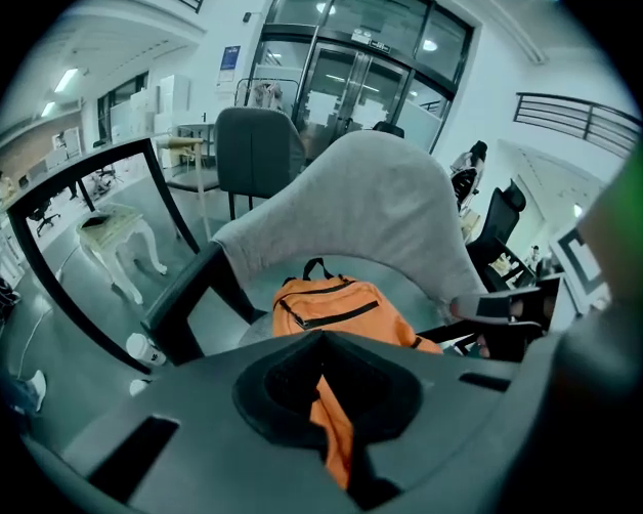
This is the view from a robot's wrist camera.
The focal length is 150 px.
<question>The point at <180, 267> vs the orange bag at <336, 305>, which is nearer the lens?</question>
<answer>orange bag at <336, 305></answer>
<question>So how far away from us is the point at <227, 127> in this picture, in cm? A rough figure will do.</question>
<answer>44</answer>
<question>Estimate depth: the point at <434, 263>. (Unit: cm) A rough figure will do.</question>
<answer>30</answer>
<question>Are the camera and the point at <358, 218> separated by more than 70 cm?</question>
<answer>Nope</answer>
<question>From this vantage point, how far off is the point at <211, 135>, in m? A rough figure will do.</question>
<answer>1.86</answer>
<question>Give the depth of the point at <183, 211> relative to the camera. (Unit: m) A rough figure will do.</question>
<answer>1.12</answer>
